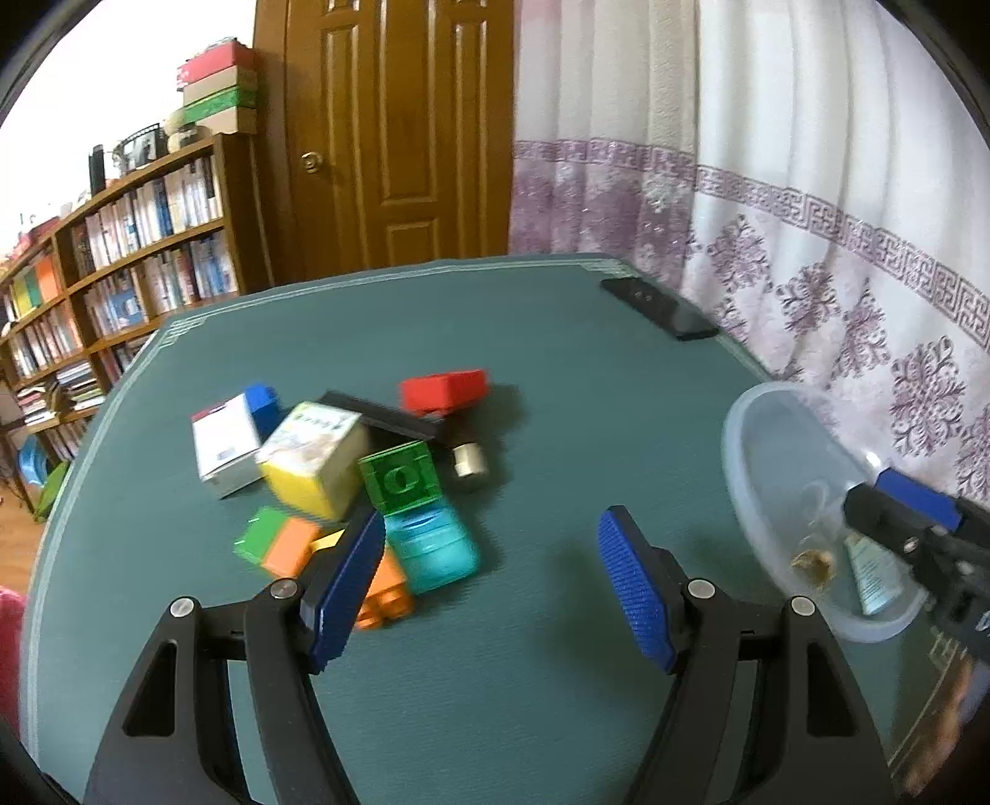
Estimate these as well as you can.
1. Would the green block near [403, 477] need a longer hook than the black phone to pull it in to the camera?
Options: yes | no
no
2. Going sideways from the left border of the picture to the green block near [403, 477], would the path cross the black phone's horizontal position?
Options: no | yes
no
3. If the red block near [443, 391] were slid straight toward the black phone, would it move right or left across the image?
Options: right | left
right
4. If a sonar at the camera pinged, whose echo would come back last, the red block near [443, 391] or the black phone?
Options: the black phone | the red block
the black phone
